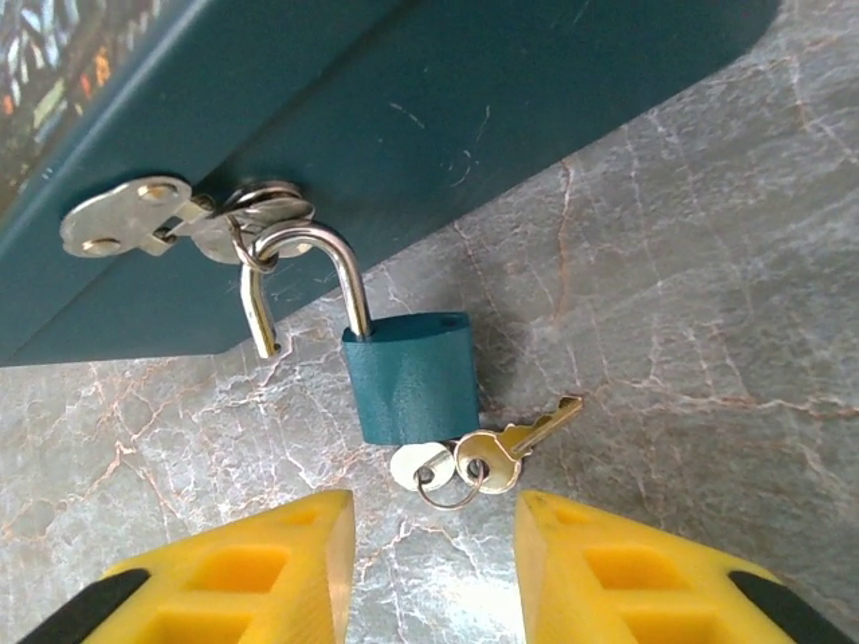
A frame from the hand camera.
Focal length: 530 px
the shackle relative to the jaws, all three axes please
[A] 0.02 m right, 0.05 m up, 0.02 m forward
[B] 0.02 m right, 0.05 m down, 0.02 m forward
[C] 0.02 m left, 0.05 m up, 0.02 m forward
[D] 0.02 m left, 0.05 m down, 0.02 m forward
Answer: C
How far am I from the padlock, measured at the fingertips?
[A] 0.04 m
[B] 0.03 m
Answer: B
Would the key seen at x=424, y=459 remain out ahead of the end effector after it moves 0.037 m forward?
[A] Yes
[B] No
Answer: B
